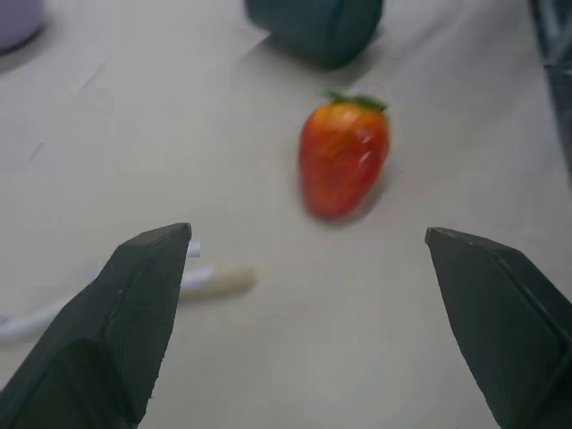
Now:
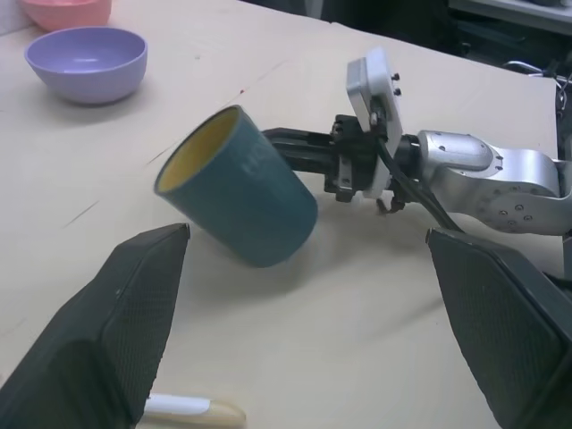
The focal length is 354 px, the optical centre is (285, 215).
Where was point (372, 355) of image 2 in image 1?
[370, 221]
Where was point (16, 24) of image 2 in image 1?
out of view
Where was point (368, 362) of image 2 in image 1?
[368, 229]
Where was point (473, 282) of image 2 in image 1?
on the gripper
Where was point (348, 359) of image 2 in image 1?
[347, 234]
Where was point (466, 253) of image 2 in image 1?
on the gripper
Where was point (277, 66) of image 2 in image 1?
out of view
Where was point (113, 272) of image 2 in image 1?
on the gripper
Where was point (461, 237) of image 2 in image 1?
on the gripper
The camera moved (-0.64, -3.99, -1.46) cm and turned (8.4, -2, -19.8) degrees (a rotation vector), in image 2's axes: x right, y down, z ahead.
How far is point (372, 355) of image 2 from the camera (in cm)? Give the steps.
Match in image 1: (370, 221)
Lens distortion: small
Corrected for the turn = (370, 221) rotated by (-8.4, 2, 19.8) degrees = (368, 304)
Parallax in y = 304 - 355 = -51 px
Pixels from centre = 304 - 215 = 89 px
Depth = (focal length * move down - pixels from centre * move ahead) / parallax = (354 * (-3.99) - 89 * (-1.46)) / (-51) = (-1412.46 - (-129.94)) / (-51) = -1282.52 / (-51) = 25.1 cm
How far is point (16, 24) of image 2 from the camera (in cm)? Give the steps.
Match in image 1: out of view, so can't triangulate
Depth ≈ 54.8 cm
